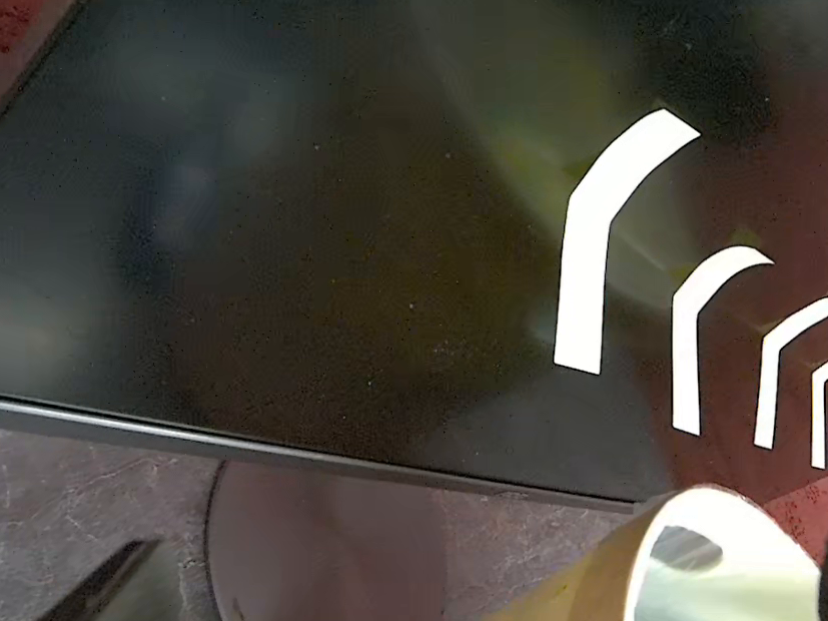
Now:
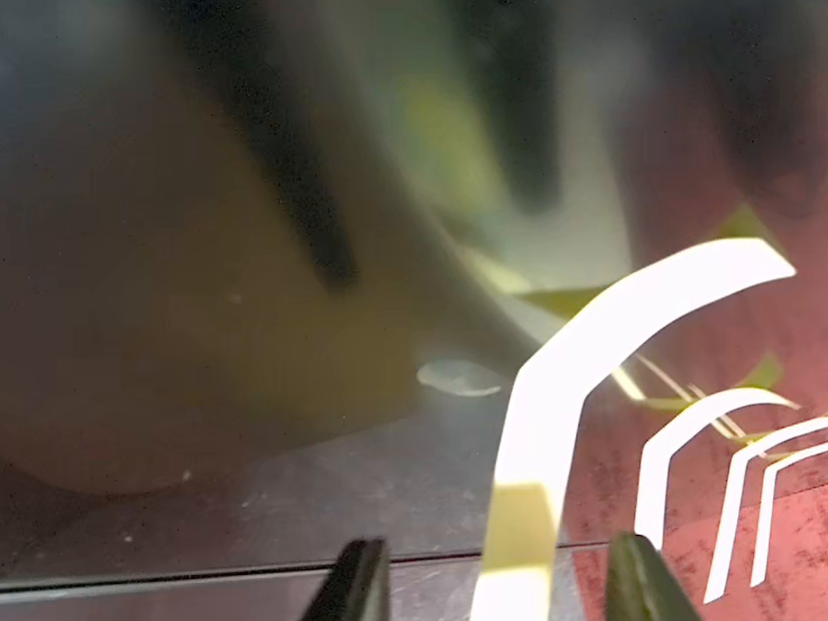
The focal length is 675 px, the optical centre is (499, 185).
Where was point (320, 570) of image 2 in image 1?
[476, 481]
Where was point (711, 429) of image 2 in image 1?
[725, 293]
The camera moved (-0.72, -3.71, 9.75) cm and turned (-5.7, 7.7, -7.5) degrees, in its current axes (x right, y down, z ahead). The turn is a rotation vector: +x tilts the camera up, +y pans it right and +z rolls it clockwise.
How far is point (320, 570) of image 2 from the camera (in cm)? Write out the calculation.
Match in image 1: (476, 481)
Lens distortion: small, but non-square pixels can throw off triangulation
Estimated depth ≈ 26.5 cm
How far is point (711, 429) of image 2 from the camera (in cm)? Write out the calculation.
Match in image 1: (725, 293)
Lens distortion: small, but non-square pixels can throw off triangulation
Estimated depth ≈ 17.2 cm
